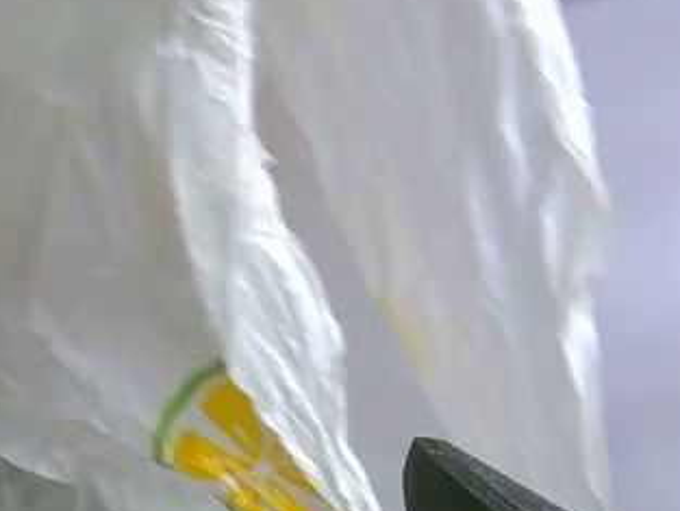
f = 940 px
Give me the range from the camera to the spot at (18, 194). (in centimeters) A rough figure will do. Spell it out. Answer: twenty-one centimetres
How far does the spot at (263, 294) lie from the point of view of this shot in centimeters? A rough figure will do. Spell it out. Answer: twenty centimetres
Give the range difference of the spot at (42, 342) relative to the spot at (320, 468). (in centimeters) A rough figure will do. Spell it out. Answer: three centimetres
